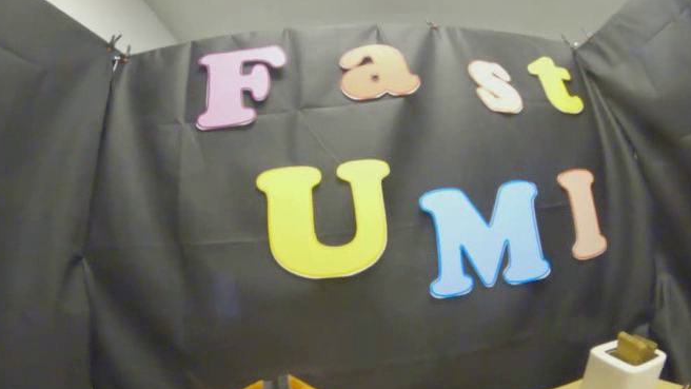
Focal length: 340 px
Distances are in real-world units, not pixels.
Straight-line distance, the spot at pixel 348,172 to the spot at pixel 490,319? 23.3 inches or so.
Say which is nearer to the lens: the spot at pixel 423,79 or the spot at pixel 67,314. The spot at pixel 67,314 is the nearer one.
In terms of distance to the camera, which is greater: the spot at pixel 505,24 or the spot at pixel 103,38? Looks like the spot at pixel 505,24.
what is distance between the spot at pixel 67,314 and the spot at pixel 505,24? 140.3 inches or so.
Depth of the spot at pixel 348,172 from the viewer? 34.9 inches.
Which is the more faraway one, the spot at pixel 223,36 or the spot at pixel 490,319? I think the spot at pixel 223,36.
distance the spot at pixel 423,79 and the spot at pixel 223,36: About 30.0 inches, straight-line.
